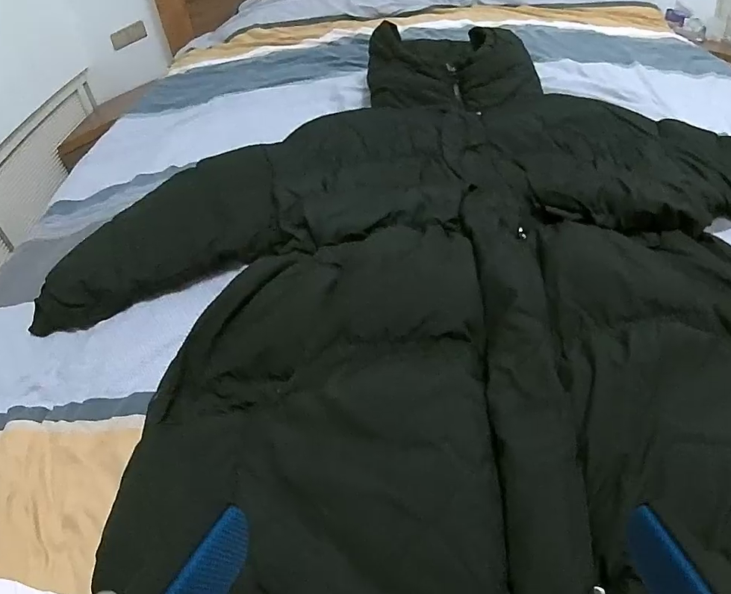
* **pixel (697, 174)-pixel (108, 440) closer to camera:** pixel (108, 440)
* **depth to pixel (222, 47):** 1.262 m
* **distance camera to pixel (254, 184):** 0.532 m
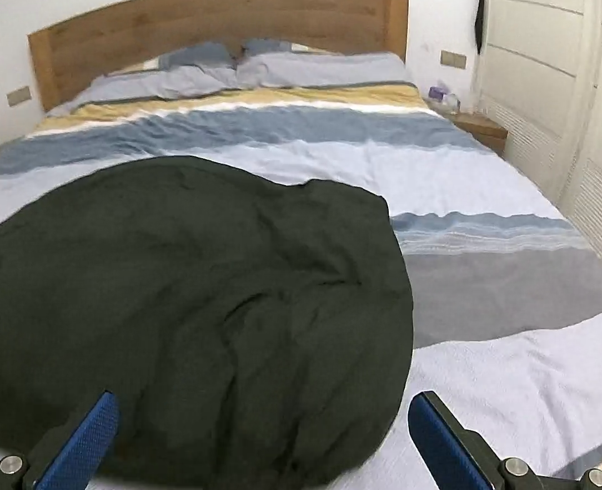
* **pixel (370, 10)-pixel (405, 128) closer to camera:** pixel (405, 128)
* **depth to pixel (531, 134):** 1.255 m
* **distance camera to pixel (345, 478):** 0.225 m
